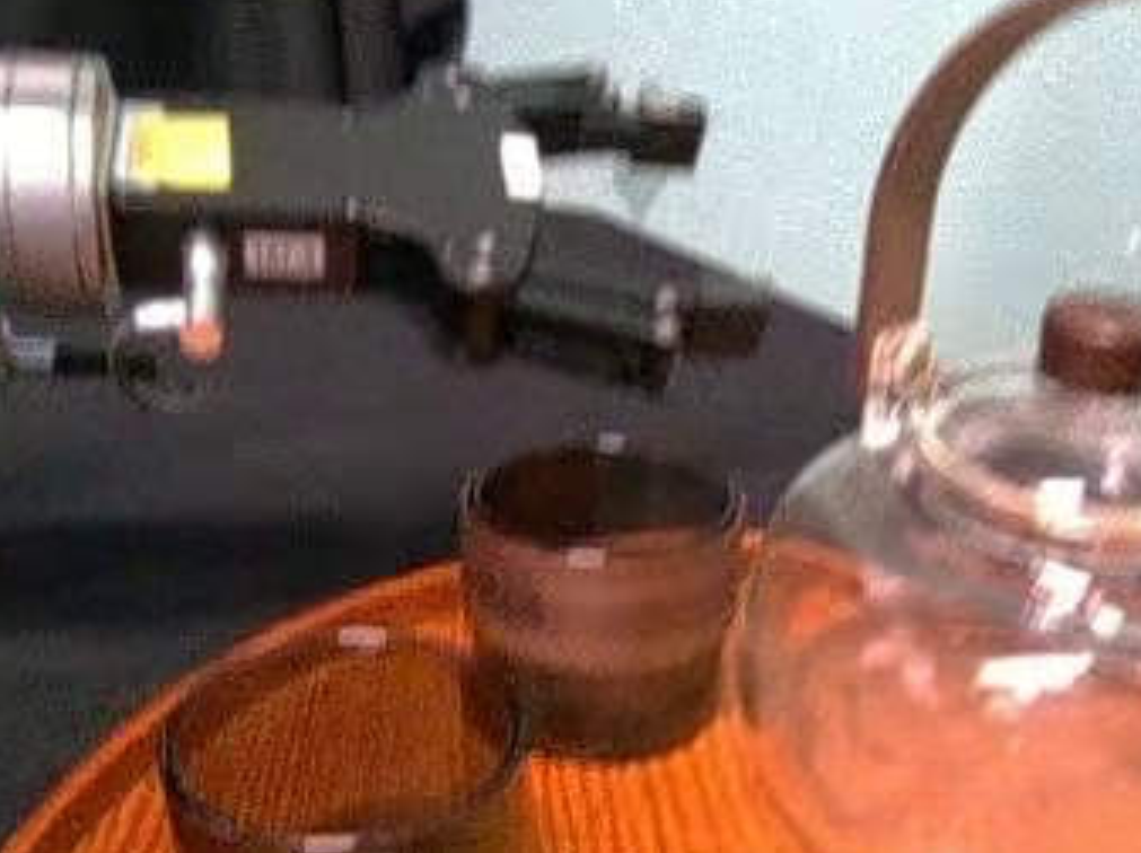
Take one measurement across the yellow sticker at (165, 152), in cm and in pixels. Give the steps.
Actual size ≈ 2.1 cm
Edge pixels: (130, 152), (228, 152)
Size in the image = 228 - 130 = 98 px
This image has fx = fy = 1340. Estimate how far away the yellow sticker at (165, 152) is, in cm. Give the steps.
Depth = focal length * actual size / size in the image = 1340 * 2.1 / 98 = 28.7 cm
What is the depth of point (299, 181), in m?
0.305
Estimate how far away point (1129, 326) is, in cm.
26.2
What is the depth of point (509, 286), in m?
0.296
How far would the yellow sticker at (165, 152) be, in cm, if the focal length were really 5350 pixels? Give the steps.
Depth = focal length * actual size / size in the image = 5350 * 2.1 / 98 = 114.6 cm
